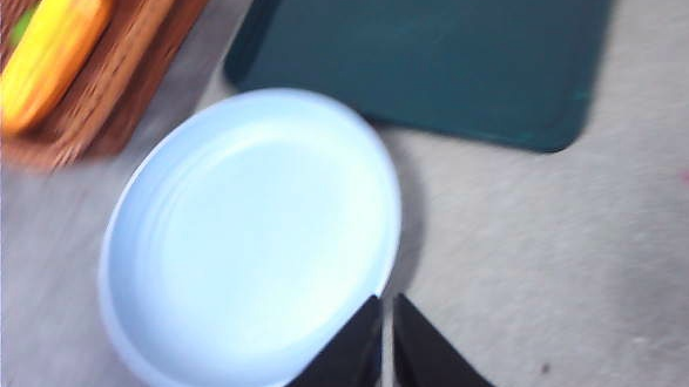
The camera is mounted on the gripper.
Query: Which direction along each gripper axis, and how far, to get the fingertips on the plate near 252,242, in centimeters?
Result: left 8.7 cm; down 9.0 cm; forward 20.5 cm
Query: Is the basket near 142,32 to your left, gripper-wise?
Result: yes
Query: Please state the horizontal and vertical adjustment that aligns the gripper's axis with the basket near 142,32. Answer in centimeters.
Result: left 16.6 cm; up 3.6 cm
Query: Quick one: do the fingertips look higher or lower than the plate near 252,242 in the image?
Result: lower
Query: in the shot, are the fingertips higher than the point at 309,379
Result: yes
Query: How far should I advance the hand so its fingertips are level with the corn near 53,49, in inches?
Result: 12.6 in
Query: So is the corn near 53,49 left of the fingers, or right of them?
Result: left
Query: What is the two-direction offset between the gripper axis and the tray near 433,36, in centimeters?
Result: right 3.4 cm; up 3.3 cm
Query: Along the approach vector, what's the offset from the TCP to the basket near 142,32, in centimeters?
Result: 27.3 cm
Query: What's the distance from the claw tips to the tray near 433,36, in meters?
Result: 0.284 m
